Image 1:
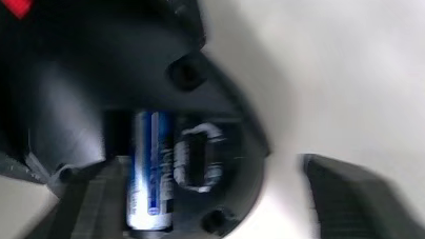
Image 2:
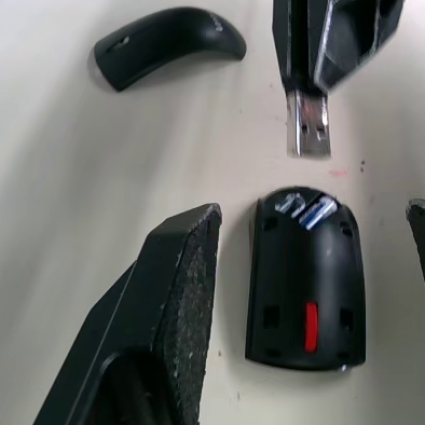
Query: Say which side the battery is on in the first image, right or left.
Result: Left
